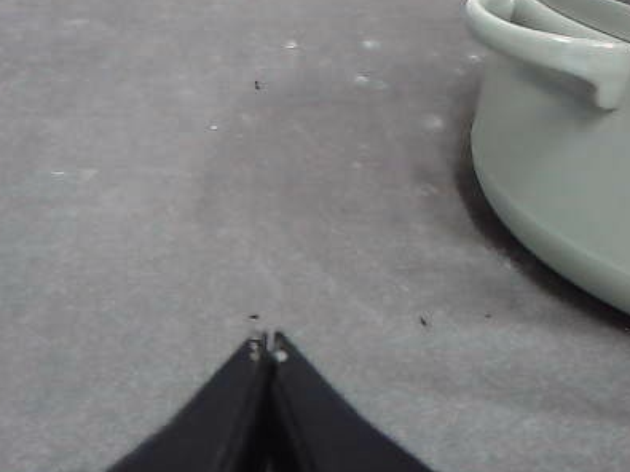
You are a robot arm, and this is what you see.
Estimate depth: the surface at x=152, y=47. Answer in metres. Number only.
0.563
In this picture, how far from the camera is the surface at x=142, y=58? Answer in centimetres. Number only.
54.3
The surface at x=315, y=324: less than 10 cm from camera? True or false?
false
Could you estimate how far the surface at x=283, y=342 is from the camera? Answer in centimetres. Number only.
29.6
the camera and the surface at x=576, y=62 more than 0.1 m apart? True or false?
true
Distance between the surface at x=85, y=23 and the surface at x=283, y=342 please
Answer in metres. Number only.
0.426
